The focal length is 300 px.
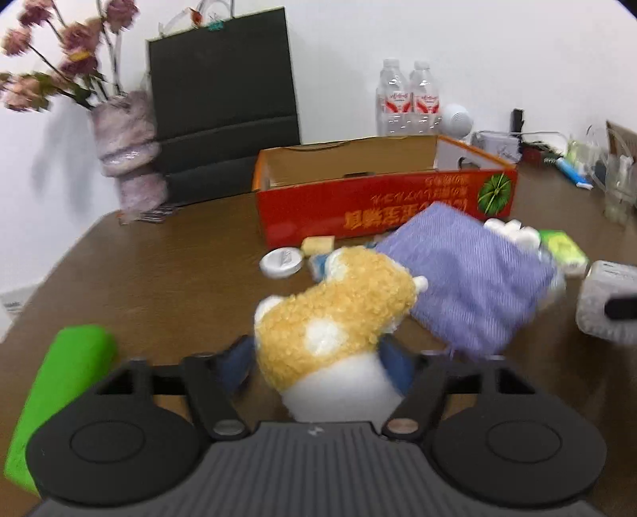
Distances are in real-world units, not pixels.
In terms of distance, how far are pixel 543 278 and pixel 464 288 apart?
0.06 meters

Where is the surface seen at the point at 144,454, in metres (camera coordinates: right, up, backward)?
(-0.035, -0.038, -0.044)

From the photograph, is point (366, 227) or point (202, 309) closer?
point (202, 309)

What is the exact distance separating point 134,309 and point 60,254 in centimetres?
68.3

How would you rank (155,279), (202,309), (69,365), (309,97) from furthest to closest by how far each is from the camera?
(309,97) > (155,279) > (202,309) > (69,365)

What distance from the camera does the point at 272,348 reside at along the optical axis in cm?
12.6

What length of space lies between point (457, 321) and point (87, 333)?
282mm

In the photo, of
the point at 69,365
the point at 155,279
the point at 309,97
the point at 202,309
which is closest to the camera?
the point at 69,365

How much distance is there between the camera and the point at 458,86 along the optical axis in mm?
530

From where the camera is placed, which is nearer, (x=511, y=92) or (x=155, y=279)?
(x=155, y=279)

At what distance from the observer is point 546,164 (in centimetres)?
55.2

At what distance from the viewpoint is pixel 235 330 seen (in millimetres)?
222

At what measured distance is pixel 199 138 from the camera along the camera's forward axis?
446 millimetres

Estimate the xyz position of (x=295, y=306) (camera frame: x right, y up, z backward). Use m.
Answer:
(-0.010, -0.018, -0.136)

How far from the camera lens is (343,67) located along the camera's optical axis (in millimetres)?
499

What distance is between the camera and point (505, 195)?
31.2cm

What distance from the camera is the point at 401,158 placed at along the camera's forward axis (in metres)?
0.49

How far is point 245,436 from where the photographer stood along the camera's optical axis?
58 mm

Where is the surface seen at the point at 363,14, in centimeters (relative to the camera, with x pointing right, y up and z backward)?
(9.5, 51.0, -43.2)

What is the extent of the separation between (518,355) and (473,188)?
20.6cm

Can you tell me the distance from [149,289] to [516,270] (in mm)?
323

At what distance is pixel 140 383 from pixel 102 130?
53.7 cm

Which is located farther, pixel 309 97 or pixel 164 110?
pixel 309 97
